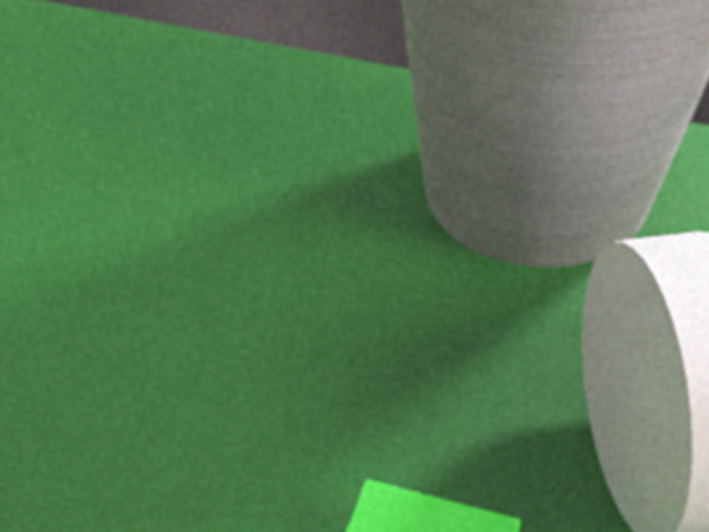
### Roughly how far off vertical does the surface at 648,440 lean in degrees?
0°

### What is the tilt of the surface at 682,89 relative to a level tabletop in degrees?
84°

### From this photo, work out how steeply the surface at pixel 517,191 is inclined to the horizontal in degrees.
83°

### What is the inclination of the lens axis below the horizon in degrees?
45°

